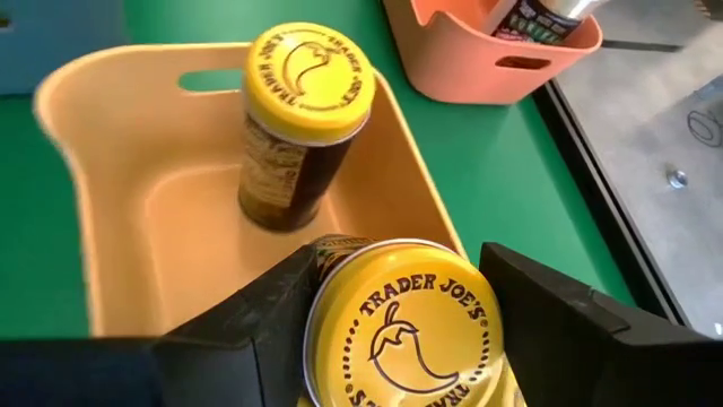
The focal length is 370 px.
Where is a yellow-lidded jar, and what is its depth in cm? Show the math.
Pixel: (310, 83)
Endpoints: (245, 125), (359, 128)
Size in the image = sqrt((359 - 245)^2 + (128 - 125)^2) = 114 px
Real size: about 4.4 cm
Distance from the camera = focal length * real size / size in the image = 370 * 4.4 / 114 = 14.3 cm
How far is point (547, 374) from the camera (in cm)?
7.4
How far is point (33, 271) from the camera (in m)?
0.177
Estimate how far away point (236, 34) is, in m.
0.278
